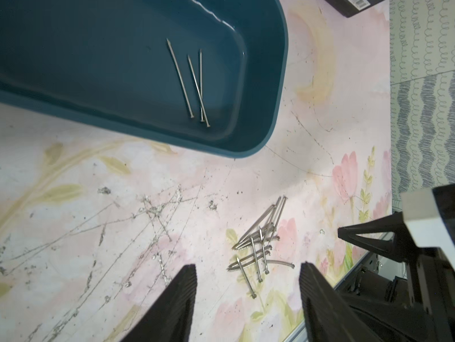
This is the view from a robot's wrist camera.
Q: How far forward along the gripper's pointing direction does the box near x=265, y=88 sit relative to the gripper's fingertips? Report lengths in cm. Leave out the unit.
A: 16.8
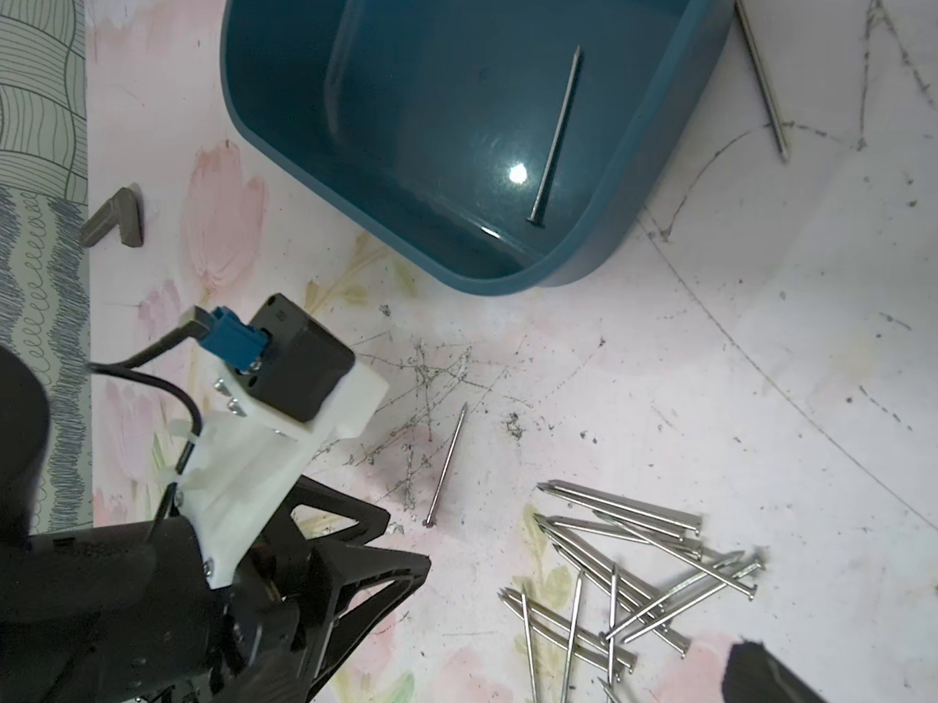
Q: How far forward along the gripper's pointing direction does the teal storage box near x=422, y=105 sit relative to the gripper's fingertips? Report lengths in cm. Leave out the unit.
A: 24.4
